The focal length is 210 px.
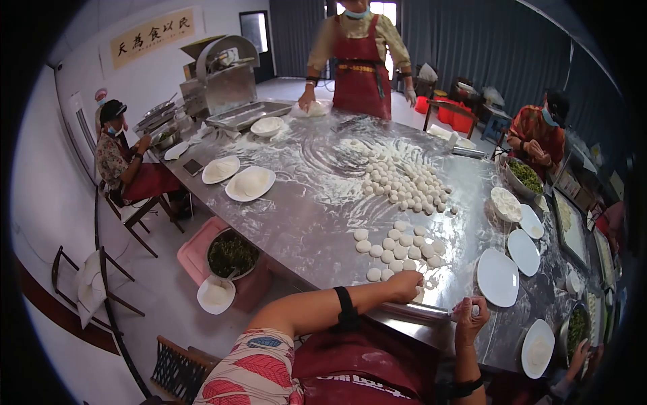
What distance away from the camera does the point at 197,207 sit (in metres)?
1.316

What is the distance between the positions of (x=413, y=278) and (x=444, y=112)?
2.677m

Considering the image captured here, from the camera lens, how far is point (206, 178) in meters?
0.748

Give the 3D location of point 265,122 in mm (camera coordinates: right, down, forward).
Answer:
(-316, -443, 965)

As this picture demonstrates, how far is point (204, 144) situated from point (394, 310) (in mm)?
1166

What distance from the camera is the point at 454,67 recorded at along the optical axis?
2.194 metres

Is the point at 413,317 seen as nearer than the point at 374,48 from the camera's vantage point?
Yes

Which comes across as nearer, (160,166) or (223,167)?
(223,167)

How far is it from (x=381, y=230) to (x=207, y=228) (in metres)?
0.867

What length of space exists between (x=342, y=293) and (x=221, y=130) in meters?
1.174

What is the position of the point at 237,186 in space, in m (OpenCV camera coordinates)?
(-0.327, -0.082, 0.698)

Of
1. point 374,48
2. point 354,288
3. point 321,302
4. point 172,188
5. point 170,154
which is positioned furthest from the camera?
point 172,188

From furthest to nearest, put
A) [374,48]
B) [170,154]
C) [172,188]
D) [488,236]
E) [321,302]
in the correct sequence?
[172,188], [170,154], [374,48], [488,236], [321,302]

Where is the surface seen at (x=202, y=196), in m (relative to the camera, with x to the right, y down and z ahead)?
(-0.495, -0.050, 0.711)

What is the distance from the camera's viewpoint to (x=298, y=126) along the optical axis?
3.380ft

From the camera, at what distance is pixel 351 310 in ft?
1.095

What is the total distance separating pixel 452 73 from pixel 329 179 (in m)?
3.141

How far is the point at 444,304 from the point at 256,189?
2.234 feet

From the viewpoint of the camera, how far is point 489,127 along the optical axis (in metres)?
2.047

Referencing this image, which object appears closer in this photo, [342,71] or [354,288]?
[354,288]

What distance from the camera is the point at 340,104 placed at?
1.108 m

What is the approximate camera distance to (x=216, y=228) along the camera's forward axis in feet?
3.114

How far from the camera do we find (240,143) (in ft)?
3.084
